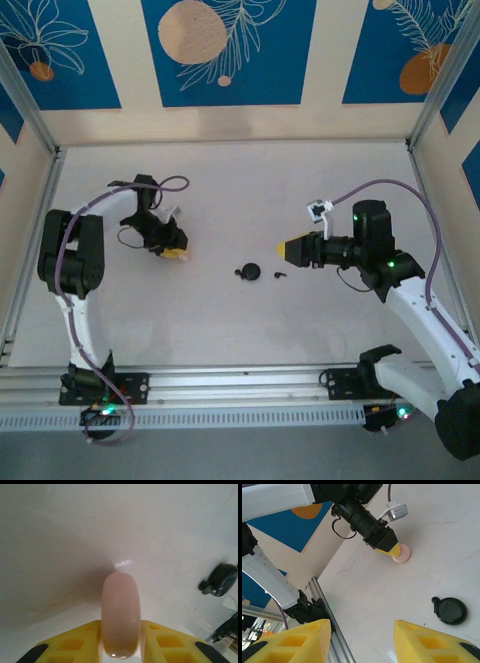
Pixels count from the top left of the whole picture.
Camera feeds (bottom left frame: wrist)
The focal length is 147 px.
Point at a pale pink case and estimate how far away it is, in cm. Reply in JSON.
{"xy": [120, 596], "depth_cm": 7.1}
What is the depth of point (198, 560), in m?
0.163
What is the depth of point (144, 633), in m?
0.073
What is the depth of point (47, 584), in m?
0.080
